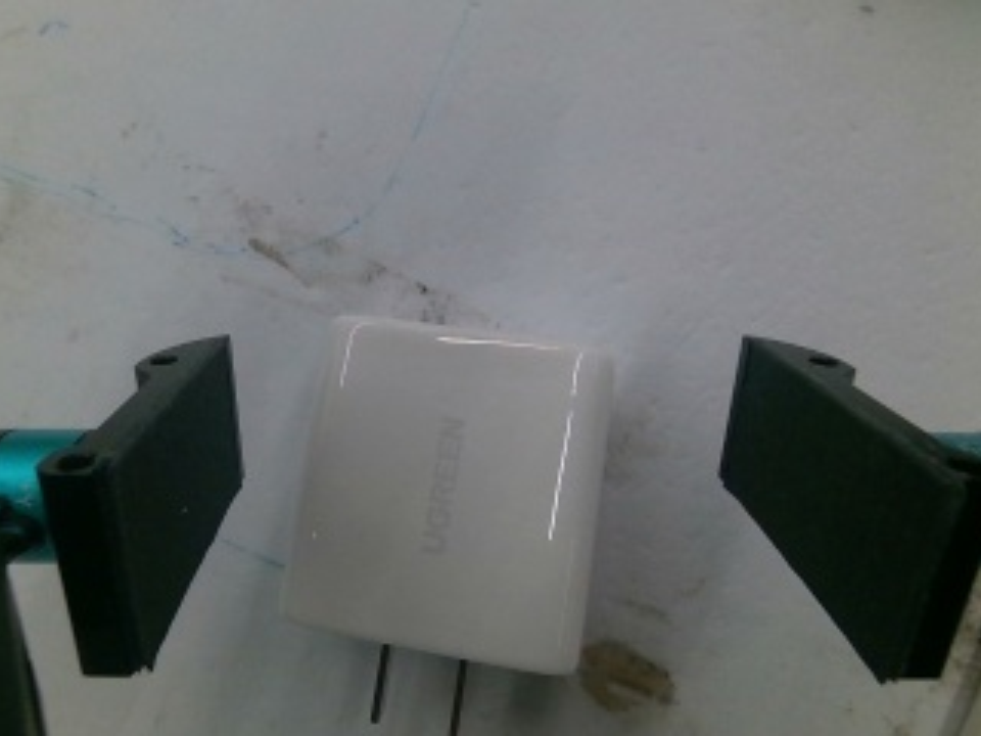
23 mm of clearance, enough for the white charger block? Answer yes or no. No.
